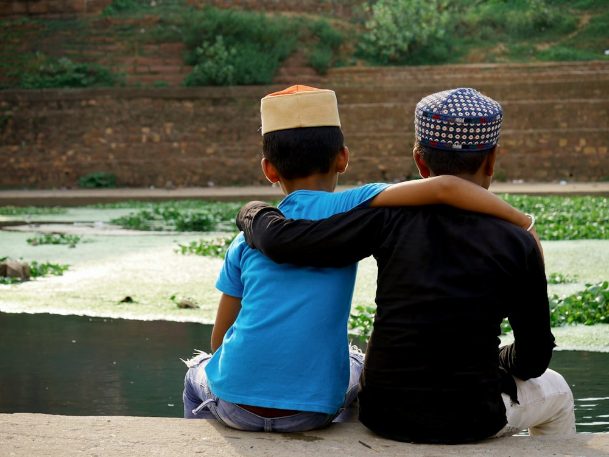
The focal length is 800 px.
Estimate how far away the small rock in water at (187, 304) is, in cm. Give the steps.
Opposite edges: (176, 304), (198, 305)
True size ≈ 14.0 cm
Size in the image = sqrt((198 - 176)^2 + (305 - 304)^2) = 22 px
Depth = focal length * true size / size in the image = 800 * 14.0 / 22 = 509.1 cm
